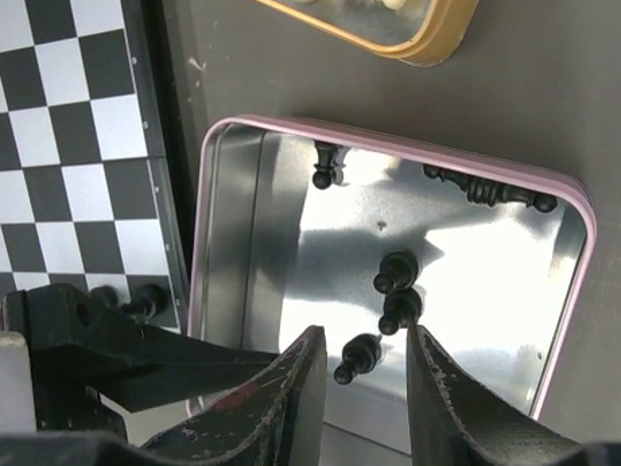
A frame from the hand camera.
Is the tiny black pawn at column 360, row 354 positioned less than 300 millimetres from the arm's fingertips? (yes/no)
Yes.
